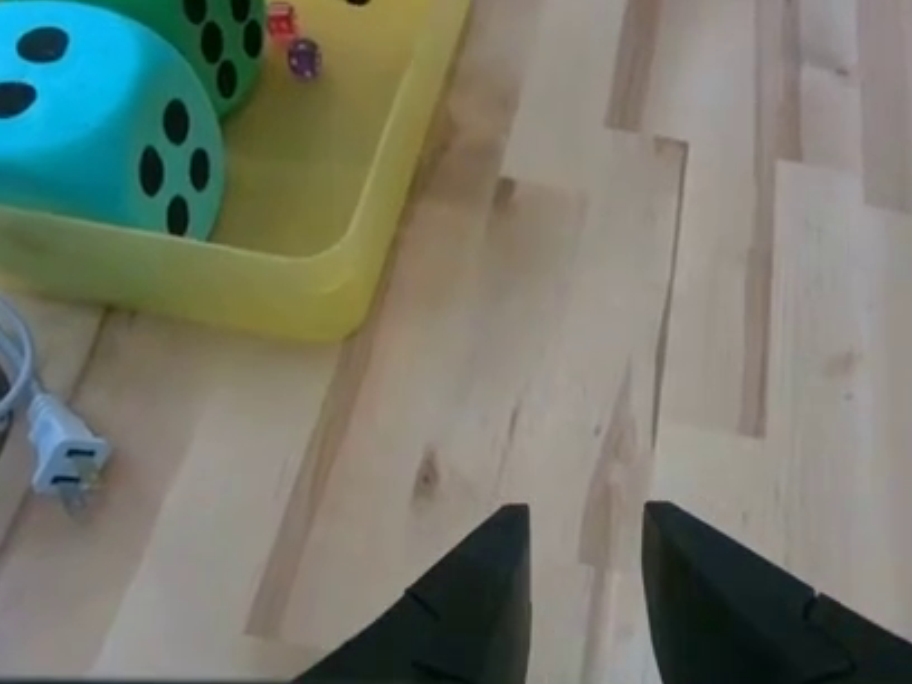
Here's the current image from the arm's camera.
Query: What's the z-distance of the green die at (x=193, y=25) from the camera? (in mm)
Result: Depth: 295 millimetres.
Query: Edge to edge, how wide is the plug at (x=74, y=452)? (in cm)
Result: That'd be about 2.8 centimetres.
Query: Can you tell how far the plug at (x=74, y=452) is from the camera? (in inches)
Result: Depth: 9.8 inches.
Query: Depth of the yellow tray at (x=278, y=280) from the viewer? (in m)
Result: It's 0.246 metres away.
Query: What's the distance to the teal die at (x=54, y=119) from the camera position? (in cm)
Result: It's 23.2 centimetres away.
